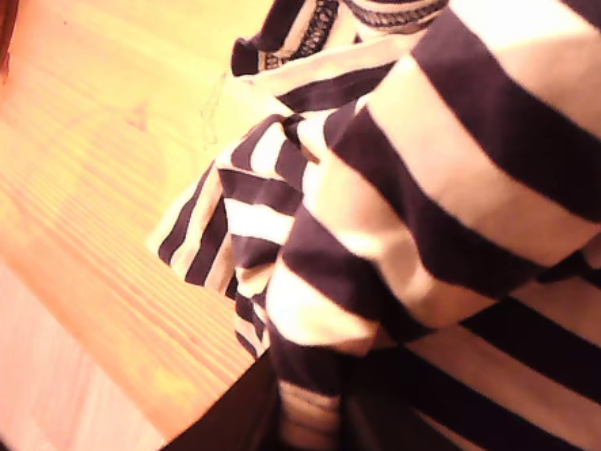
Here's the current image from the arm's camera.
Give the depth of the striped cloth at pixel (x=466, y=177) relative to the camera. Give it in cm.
9.5
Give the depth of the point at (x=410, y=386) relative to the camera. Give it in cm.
13.3
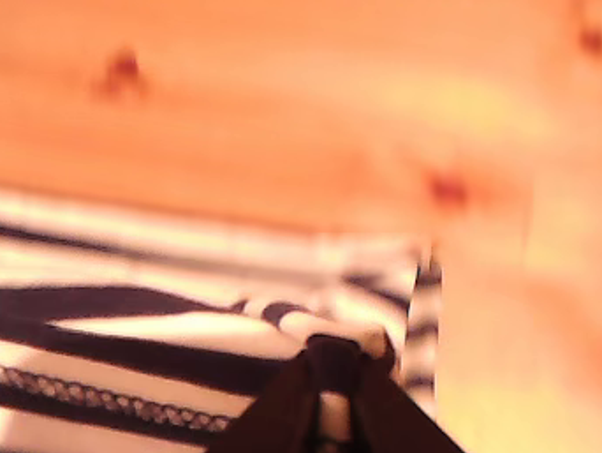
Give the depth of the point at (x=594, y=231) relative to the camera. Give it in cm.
33.1
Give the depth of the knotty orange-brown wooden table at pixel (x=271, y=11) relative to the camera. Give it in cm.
39.1
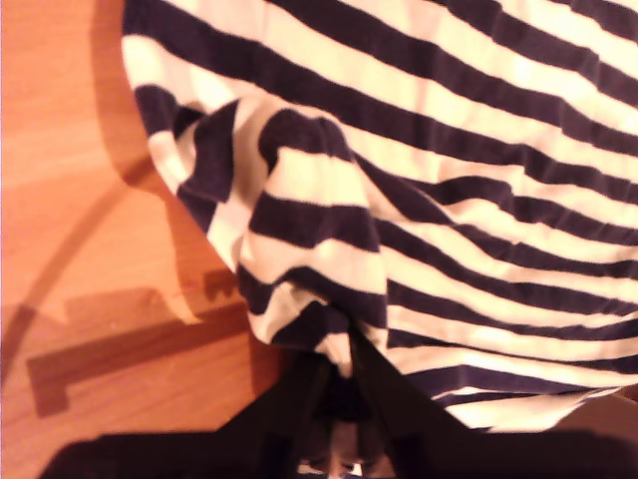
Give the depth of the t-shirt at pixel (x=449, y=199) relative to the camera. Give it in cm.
16.2
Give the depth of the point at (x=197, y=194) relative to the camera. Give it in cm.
11.3
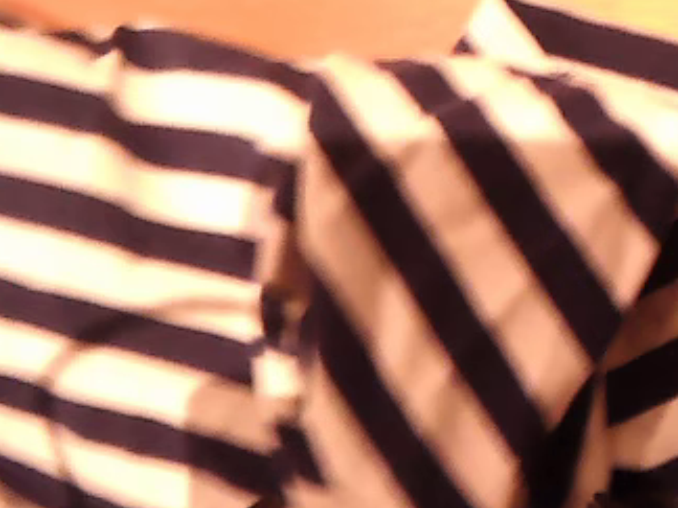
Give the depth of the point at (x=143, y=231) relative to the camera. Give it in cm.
21.7
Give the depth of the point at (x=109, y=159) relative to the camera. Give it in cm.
21.8
